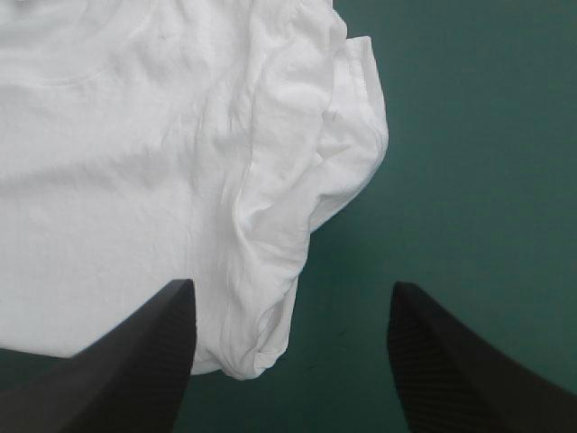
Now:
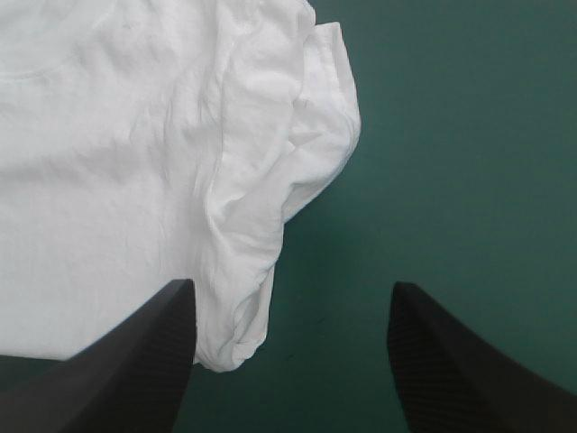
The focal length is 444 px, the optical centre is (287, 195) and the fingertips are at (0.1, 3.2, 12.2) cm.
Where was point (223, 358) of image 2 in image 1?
[245, 366]
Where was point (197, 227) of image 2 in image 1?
[224, 235]
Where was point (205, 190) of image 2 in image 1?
[233, 199]
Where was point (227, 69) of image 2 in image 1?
[259, 80]
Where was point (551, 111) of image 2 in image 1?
out of view
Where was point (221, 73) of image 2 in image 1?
[252, 85]
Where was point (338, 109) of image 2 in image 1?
[366, 122]
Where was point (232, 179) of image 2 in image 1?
[260, 189]
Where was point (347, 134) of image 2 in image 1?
[375, 147]
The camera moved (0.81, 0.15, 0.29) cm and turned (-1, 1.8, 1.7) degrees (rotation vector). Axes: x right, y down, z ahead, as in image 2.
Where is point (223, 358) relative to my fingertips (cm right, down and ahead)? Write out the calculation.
In image 1: (245, 366)
Lens distortion: small
With the camera's turn undone = (245, 366) rotated by (1, -1.8, -1.7) degrees = (236, 359)
Shift in x = 236 - 223 = 13 px
Pixels from centre = 236 - 287 = -51 px
Depth = (focal length * move right - pixels from centre * move ahead) / shift = (444 * 0.81 - (-51) * 0.29) / 13 = (359.64 - (-14.79)) / 13 = 374.43 / 13 = 28.8 cm
Right of the camera = (x - centre x) * depth / focal length = (223 - 287) * 28.8 / 444 = -4.2 cm
Down from the camera = (y - centre y) * depth / focal length = (358 - 195) * 28.8 / 444 = 10.6 cm
Offset = (right, down, depth) - fingertips = (-4.2, 10.6, 28.8) - (0.1, 3.2, 12.2) = (-4.3, 7.4, 16.6) cm
Would the fingertips close on that exact spot? no
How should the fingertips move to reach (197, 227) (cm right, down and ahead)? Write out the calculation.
In image 1: (224, 235)
Lens distortion: small
With the camera's turn undone = (224, 235) rotated by (1, -1.8, -1.7) degrees = (211, 229)
Shift in x = 211 - 197 = 14 px
Pixels from centre = 211 - 287 = -76 px
Depth = (focal length * move right - pixels from centre * move ahead) / shift = (444 * 0.81 - (-76) * 0.29) / 14 = (359.64 - (-22.04)) / 14 = 381.68 / 14 = 27.3 cm
Right of the camera = (x - centre x) * depth / focal length = (197 - 287) * 27.3 / 444 = -5.5 cm
Down from the camera = (y - centre y) * depth / focal length = (227 - 195) * 27.3 / 444 = 2.0 cm
Offset = (right, down, depth) - fingertips = (-5.5, 2.0, 27.3) - (0.1, 3.2, 12.2) = (-5.6, -1.2, 15.1) cm
Would the fingertips close on that exact spot? no
